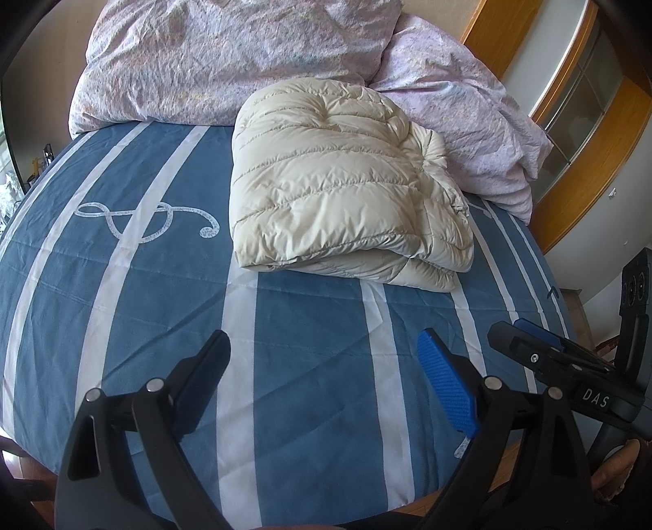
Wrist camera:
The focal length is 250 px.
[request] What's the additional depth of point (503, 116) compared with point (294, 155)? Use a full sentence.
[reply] Point (503, 116) sits deeper in the scene than point (294, 155), by 152 mm.
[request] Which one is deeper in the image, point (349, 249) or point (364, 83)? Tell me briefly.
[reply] For point (364, 83) versus point (349, 249), the deeper object is point (364, 83).
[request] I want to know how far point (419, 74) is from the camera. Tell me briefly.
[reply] The camera's distance to point (419, 74) comes out to 347 mm.
